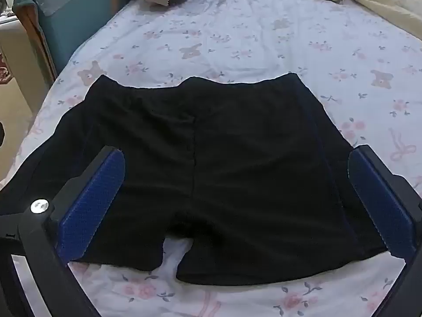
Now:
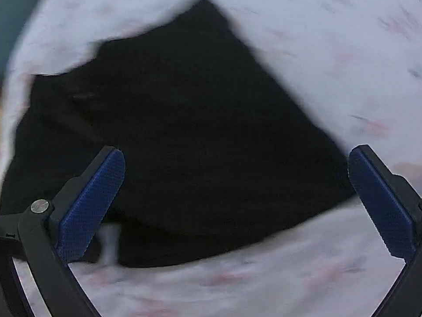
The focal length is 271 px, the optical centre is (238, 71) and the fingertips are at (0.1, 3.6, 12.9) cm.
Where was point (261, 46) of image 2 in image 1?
[338, 126]
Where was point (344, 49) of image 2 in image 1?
[398, 143]
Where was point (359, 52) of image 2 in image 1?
[409, 148]
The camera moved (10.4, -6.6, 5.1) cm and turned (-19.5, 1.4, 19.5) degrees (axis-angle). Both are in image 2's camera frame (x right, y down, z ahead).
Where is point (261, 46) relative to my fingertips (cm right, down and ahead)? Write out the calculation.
Match in image 1: (338, 126)
Lens distortion: too large to triangulate
Depth ≈ 31.9 cm
Right of the camera = (x - centre x) · depth / focal length = (261 - 238) · 31.9 / 271 = 2.7 cm
Down from the camera = (y - centre y) · depth / focal length = (46 - 71) · 31.9 / 271 = -2.9 cm
From the fingertips = (right, down, depth) - fingertips = (2.7, -2.9, 31.9) - (0.1, 3.6, 12.9) = (2.6, -6.5, 19.0) cm
Between the fingers? no
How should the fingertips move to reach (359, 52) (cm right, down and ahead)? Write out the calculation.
Match in image 1: (409, 148)
Lens distortion: too large to triangulate
Depth ≈ 26.9 cm
Right of the camera ≈ 13.0 cm
Down from the camera ≈ -2.0 cm
From the fingertips = (right, down, depth) - fingertips = (13.0, -2.0, 26.9) - (0.1, 3.6, 12.9) = (12.9, -5.6, 14.0) cm
Between the fingers? no
